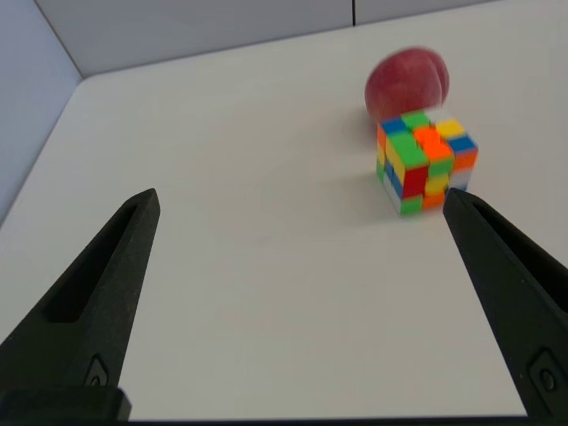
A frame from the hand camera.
Ranking the peach seen at (407,83) and pixel (154,358) by distance from the camera, which comes out farther?
Answer: The peach seen at (407,83).
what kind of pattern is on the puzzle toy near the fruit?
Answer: a grid of mixed-color squares
I want to know how far the peach seen at (407,83) is from pixel (420,377). Use inches.
Answer: 9.0 inches.
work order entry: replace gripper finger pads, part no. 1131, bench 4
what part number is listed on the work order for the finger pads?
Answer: the part number listed is 1131.
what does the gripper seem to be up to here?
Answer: approaching objects on a table
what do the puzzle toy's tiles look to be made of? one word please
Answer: plastic
